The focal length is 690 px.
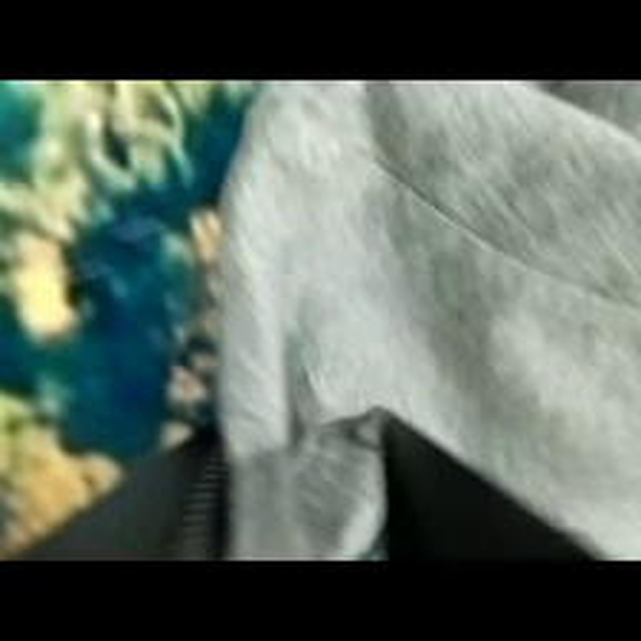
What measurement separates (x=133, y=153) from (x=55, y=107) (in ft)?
0.05

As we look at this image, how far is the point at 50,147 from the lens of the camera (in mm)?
124

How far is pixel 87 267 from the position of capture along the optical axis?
13.4 cm

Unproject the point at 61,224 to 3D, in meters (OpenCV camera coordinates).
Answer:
(-0.045, -0.020, 0.130)

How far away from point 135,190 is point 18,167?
0.02 metres

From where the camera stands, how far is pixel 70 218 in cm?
13.0

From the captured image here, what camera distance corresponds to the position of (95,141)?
0.417 ft

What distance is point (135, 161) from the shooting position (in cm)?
13.2

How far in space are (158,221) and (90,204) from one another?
0.01 m

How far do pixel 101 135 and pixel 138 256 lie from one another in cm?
2.4

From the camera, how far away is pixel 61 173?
0.13 meters

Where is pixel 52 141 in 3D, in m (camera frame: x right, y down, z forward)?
(-0.044, -0.034, 0.124)

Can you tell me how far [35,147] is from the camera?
0.404 ft

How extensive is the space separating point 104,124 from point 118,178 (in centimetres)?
1.0

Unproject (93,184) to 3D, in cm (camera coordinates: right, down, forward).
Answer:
(-3.9, -2.8, 12.9)

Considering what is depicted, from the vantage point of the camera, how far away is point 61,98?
122 mm

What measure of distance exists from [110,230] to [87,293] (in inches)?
0.53

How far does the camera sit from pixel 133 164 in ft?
0.43
